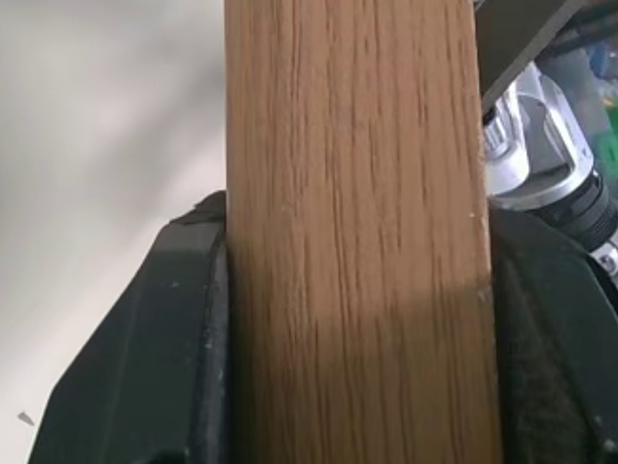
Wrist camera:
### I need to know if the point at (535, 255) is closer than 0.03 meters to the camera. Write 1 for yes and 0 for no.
0

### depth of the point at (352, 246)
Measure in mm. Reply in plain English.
Along the camera's viewing axis, the point at (352, 246) is 77 millimeters out.

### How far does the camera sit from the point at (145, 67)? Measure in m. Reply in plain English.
The point at (145, 67) appears at a camera distance of 0.332 meters.

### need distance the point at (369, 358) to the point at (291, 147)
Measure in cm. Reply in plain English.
The direct distance between the point at (369, 358) and the point at (291, 147) works out to 2.3 centimeters.

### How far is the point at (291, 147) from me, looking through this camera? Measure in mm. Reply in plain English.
In this image, the depth of the point at (291, 147) is roughly 78 millimeters.

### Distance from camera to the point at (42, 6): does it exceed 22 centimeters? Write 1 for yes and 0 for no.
1

